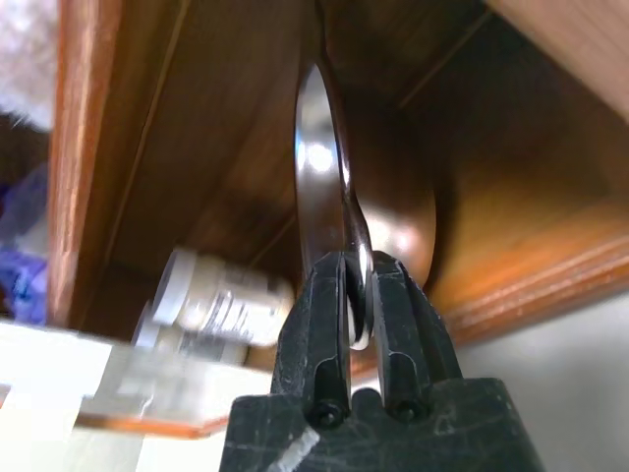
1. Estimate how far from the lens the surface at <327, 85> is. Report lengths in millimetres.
128 millimetres
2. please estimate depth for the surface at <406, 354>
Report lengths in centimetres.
7.1 centimetres
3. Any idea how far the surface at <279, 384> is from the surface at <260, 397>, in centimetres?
0.8 centimetres
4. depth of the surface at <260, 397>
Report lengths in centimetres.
6.4 centimetres
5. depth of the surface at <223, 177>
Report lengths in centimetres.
31.8 centimetres
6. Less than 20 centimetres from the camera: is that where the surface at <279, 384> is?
yes
